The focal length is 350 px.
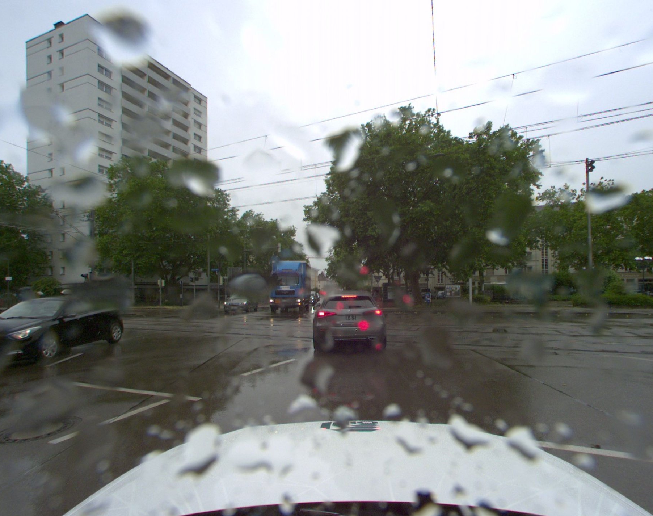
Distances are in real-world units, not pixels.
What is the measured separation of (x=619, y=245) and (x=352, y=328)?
175 ft

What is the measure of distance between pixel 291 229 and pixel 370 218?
53404 mm

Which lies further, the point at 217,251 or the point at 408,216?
the point at 217,251

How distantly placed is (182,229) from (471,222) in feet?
117

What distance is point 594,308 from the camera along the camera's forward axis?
83.3 ft

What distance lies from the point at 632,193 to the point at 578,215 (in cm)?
700

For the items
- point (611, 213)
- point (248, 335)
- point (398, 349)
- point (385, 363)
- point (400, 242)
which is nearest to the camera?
point (385, 363)

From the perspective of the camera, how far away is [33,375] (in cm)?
808

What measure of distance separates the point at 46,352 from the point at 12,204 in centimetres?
6115

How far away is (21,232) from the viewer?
182 ft

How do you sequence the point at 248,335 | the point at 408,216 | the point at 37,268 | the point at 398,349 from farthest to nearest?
the point at 37,268 → the point at 408,216 → the point at 248,335 → the point at 398,349

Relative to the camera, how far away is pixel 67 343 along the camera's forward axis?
29.0 feet

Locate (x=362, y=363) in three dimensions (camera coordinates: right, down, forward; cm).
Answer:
(82, 233, 767)

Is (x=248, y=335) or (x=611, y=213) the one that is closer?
(x=248, y=335)

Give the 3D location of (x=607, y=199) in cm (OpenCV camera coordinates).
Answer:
(4012, -817, 4871)

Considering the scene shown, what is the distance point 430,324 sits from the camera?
46.8 feet

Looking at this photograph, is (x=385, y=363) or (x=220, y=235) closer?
(x=385, y=363)

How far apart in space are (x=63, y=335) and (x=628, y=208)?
64.1 meters

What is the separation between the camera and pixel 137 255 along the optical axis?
47067 millimetres

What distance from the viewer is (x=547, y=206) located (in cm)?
5793

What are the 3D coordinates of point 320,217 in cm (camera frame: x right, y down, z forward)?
(-47, -355, 3239)

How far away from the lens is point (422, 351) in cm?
783

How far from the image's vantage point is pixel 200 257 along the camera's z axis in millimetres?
49373
